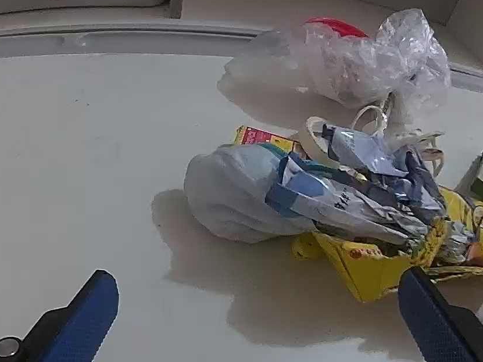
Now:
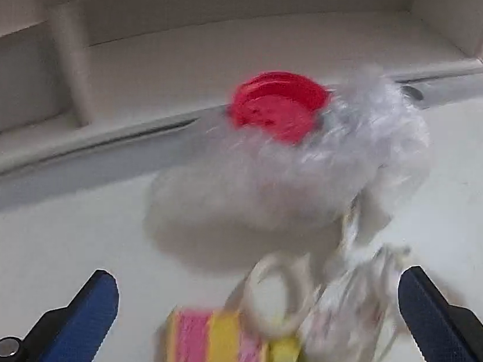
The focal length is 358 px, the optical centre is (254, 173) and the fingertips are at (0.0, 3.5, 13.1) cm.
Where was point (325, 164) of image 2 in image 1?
[375, 54]
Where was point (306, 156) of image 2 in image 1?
[361, 46]
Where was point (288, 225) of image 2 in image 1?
[339, 96]
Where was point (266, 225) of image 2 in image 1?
[322, 92]
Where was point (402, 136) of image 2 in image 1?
[431, 60]
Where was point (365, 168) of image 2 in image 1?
[403, 69]
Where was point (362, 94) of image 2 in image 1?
[406, 27]
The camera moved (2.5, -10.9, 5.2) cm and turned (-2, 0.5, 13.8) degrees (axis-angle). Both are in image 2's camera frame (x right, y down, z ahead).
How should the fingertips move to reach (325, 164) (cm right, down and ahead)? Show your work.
Same point in image 1: (375, 54)
Lens distortion: too large to triangulate
Depth by eye ~ 18.9 cm
Right of the camera = (x - centre x) * depth / focal length = (325 - 254) * 18.9 / 358 = 3.7 cm
Down from the camera = (y - centre y) * depth / focal length = (164 - 173) * 18.9 / 358 = -0.5 cm
From the fingertips = (right, down, depth) - fingertips = (3.7, -0.5, 18.9) - (0.0, 3.5, 13.1) = (3.7, -4.0, 5.8) cm
Would closing now pinch that exact spot? no
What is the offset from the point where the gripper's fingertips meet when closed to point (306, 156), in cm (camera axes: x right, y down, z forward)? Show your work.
Same point in image 1: (361, 46)
Lens distortion: too large to triangulate
Depth by eye ~ 19.0 cm
Right of the camera = (x - centre x) * depth / focal length = (306 - 254) * 19.0 / 358 = 2.8 cm
Down from the camera = (y - centre y) * depth / focal length = (156 - 173) * 19.0 / 358 = -0.9 cm
From the fingertips = (right, down, depth) - fingertips = (2.8, -0.9, 19.0) - (0.0, 3.5, 13.1) = (2.8, -4.4, 5.9) cm
Would closing now pinch that exact spot? no
